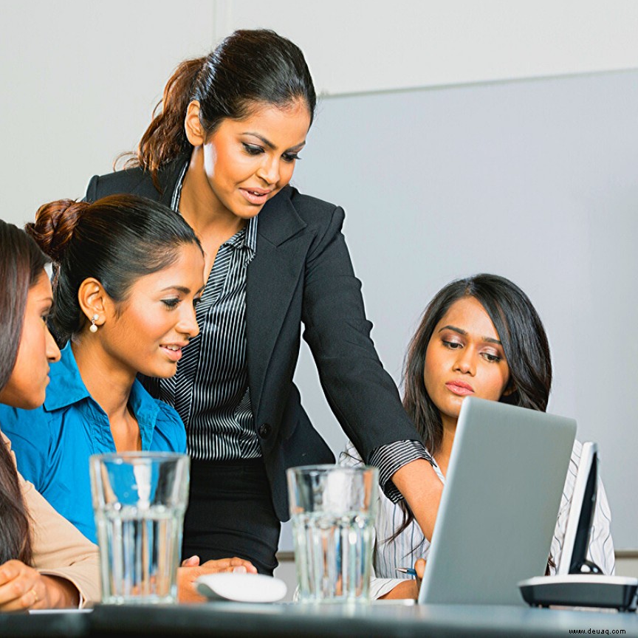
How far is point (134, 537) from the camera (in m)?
2.00
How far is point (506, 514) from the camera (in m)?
2.36
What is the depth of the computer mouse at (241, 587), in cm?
207.6
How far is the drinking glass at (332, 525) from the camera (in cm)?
205.3
